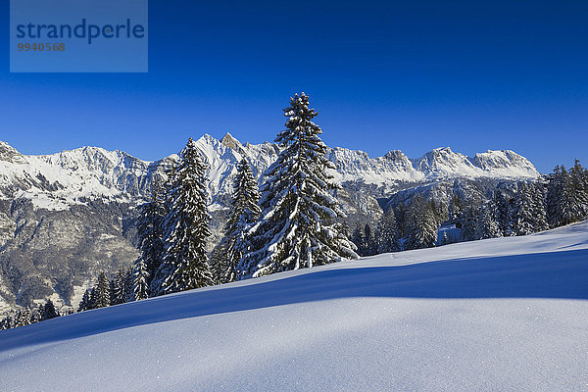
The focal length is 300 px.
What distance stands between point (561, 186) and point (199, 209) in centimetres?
5082

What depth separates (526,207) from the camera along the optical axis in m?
42.5

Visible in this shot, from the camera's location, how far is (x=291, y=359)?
97.7 inches

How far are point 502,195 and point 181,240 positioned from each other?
5251cm

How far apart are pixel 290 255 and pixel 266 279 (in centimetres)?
740

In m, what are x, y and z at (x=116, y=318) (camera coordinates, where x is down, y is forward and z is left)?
(2.12, 5.18, 3.06)

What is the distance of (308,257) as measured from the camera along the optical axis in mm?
14469

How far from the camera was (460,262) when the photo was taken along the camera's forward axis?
609 centimetres

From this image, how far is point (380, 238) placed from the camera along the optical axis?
238ft

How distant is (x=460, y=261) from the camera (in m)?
6.28

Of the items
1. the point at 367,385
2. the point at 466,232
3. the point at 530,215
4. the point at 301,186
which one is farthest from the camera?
the point at 466,232

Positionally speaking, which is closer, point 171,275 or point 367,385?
point 367,385

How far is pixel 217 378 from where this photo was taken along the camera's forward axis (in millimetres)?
2346

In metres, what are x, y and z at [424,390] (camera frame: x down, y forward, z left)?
(1.21, 1.86, -0.81)

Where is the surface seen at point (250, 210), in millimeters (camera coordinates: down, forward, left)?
(1071, 22641, 3286)

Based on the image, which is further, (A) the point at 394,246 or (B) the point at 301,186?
(A) the point at 394,246

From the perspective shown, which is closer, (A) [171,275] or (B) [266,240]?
(B) [266,240]

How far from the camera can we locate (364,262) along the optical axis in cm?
902

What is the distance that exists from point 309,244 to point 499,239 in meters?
7.92

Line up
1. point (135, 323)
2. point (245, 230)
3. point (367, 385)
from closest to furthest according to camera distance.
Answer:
point (367, 385), point (135, 323), point (245, 230)

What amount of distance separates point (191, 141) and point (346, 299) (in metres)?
19.6

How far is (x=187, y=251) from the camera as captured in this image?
2044 centimetres

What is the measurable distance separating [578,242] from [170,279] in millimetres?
20633
